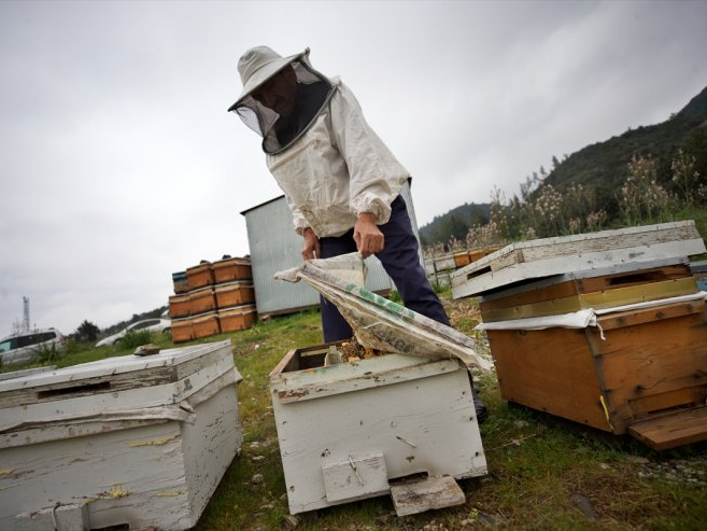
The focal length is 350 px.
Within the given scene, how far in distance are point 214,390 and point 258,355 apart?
384cm

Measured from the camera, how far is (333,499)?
1365 mm

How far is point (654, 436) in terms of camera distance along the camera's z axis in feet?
4.35

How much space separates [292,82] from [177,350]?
6.00 ft

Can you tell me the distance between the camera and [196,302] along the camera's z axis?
348 inches

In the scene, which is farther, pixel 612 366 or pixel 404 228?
pixel 404 228

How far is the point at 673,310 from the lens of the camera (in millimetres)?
1520

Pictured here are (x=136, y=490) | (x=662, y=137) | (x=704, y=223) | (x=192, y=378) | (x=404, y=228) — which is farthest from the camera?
(x=662, y=137)

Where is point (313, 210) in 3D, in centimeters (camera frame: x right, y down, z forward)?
(-26, -36, 227)

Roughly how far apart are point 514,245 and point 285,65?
5.29 feet

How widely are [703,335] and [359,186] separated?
5.40 feet

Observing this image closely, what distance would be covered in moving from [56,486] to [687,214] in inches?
348

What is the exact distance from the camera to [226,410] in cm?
209

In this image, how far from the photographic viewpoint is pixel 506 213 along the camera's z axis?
7.99 metres

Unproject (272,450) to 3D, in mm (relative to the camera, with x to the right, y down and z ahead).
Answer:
(-539, 1224, 2321)

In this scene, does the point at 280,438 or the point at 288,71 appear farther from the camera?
the point at 288,71

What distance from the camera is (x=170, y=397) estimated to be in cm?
139

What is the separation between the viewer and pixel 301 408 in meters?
1.39

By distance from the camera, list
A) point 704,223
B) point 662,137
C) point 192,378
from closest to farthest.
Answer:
point 192,378 → point 704,223 → point 662,137

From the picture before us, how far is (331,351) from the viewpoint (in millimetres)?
1975

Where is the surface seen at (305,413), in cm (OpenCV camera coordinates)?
(-19, 58, 139)

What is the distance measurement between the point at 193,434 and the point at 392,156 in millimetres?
1756

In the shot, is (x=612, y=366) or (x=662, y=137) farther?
(x=662, y=137)
